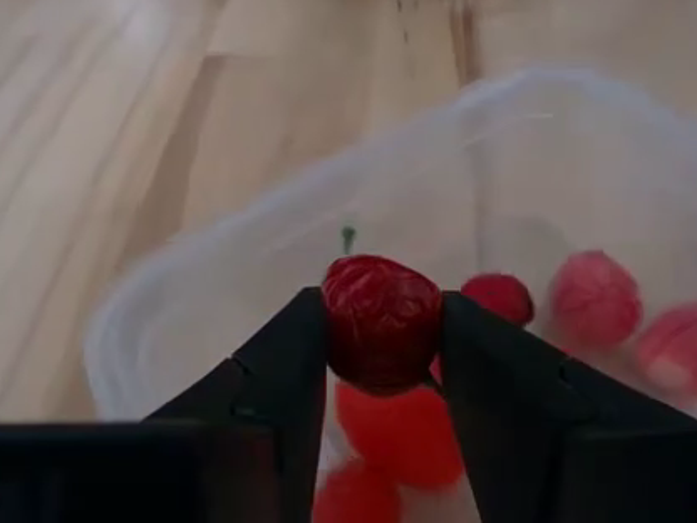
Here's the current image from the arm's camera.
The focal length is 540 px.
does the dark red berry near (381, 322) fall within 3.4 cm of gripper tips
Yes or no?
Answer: Yes
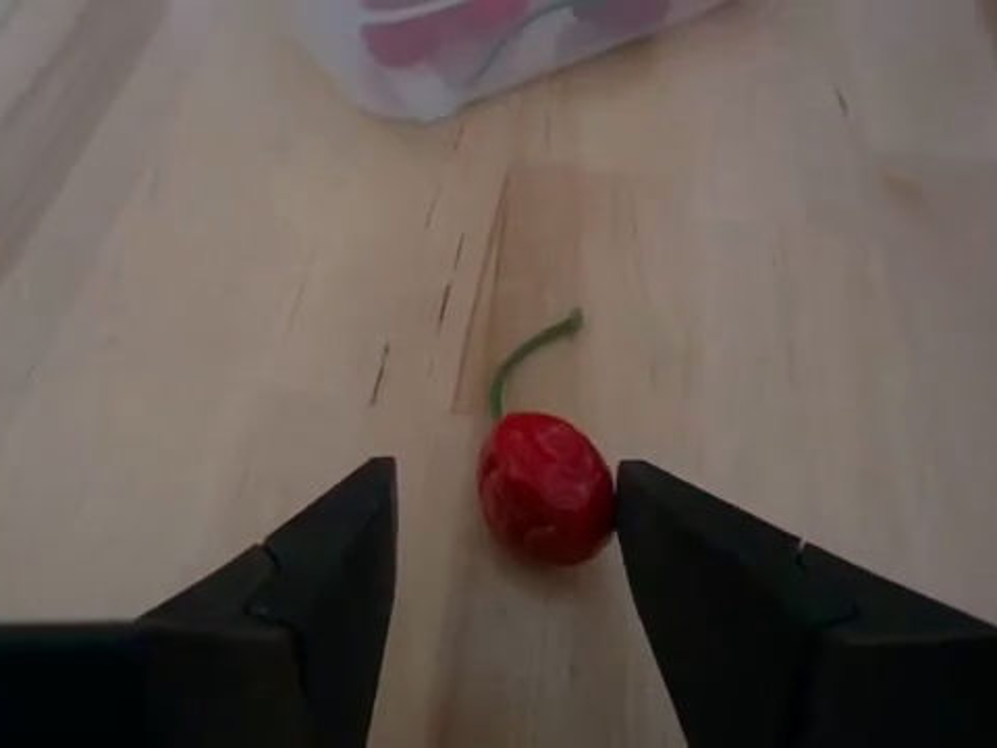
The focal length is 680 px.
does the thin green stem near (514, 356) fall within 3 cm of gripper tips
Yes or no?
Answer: No
